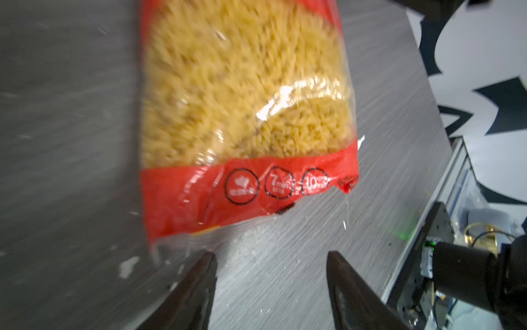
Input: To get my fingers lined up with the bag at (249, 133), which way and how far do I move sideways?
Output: 0.4 inches to the left, roughly.
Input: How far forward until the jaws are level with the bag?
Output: The bag: 1.9 inches.
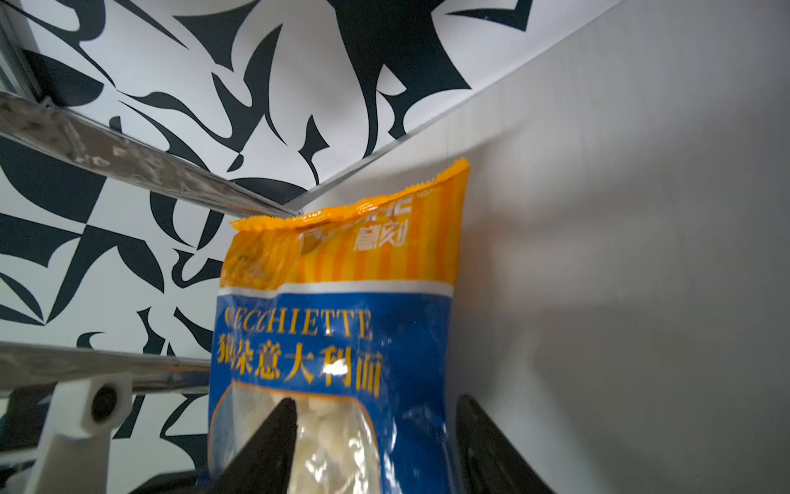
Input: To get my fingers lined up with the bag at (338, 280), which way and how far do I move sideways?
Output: 0.8 inches to the left, roughly.
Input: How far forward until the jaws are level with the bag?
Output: The bag: 2.8 inches.
